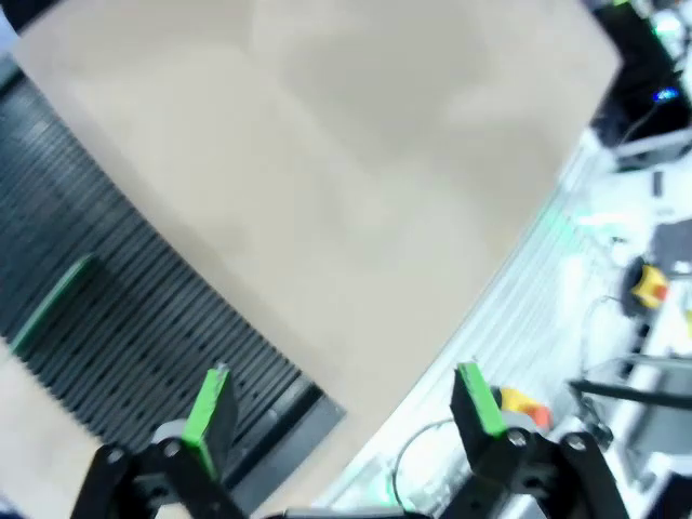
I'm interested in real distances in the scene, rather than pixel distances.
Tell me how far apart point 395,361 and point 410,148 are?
0.230 metres

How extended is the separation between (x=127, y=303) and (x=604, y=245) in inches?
33.39

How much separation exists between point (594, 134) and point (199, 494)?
3.401ft

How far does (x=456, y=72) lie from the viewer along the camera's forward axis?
1.462 ft

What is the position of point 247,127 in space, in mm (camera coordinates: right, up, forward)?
(-95, 134, 356)

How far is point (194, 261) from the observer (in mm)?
333

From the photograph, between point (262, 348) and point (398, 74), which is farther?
point (398, 74)

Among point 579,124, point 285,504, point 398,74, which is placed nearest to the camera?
point 285,504

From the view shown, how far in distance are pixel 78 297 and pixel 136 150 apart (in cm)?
14.4

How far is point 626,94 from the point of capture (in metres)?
1.785

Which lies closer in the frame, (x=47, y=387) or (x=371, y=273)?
(x=47, y=387)

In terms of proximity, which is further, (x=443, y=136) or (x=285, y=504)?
(x=443, y=136)

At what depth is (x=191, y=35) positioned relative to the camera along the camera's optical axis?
338mm

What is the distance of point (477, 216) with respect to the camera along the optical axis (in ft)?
1.451

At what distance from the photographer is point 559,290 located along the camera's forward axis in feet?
2.262

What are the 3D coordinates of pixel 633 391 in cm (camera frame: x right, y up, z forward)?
(47.0, -20.7, 49.5)

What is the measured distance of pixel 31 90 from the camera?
26.5cm

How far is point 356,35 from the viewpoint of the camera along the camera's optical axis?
0.401 meters

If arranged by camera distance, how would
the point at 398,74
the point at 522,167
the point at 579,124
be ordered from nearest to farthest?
the point at 398,74, the point at 522,167, the point at 579,124

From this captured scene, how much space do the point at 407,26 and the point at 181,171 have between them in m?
0.326

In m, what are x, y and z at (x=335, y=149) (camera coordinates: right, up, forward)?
(-0.010, 0.117, 0.386)

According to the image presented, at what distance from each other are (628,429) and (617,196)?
56.0 cm

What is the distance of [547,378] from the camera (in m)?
0.670
